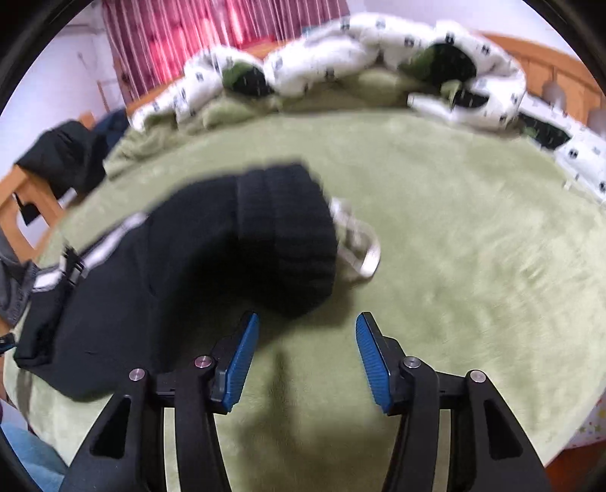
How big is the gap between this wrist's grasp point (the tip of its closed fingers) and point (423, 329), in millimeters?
78

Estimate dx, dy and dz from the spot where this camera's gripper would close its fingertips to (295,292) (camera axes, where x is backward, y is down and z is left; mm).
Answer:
(-3, -17, 8)

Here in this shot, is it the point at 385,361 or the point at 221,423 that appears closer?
the point at 385,361

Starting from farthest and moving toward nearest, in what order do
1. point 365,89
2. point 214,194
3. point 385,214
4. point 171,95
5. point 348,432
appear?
1. point 171,95
2. point 365,89
3. point 385,214
4. point 214,194
5. point 348,432

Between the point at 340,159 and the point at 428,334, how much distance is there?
273mm

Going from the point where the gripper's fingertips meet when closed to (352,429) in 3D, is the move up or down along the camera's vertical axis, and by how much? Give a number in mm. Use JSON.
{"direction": "down", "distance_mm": 62}

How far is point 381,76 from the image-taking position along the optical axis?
428mm

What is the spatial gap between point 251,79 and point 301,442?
0.76 meters

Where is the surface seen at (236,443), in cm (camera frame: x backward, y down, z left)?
(-10.8, 11.6, 4.4)

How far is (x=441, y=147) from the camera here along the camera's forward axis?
0.32 meters

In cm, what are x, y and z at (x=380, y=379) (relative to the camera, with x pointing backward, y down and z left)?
(-7.5, 4.4, -2.7)

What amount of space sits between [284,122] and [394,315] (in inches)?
21.59

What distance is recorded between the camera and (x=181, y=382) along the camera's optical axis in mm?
62

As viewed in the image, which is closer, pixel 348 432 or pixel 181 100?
pixel 348 432

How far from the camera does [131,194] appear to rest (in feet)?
1.46

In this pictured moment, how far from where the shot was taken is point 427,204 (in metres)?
0.22

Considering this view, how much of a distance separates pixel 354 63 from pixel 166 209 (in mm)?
557

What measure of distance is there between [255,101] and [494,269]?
70.3cm

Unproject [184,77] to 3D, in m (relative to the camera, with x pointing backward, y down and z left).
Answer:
(-0.523, -0.607, 0.411)

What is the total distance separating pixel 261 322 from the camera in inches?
6.53

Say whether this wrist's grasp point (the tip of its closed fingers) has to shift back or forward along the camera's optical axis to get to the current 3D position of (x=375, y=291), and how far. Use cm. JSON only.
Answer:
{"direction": "forward", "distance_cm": 3.7}

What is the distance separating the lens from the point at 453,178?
0.25m

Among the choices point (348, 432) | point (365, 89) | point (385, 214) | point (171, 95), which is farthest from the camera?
point (171, 95)

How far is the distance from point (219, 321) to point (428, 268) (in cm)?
16.7

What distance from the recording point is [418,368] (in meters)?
0.07

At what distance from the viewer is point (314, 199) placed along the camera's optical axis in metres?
0.12

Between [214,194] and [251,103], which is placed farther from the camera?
[251,103]
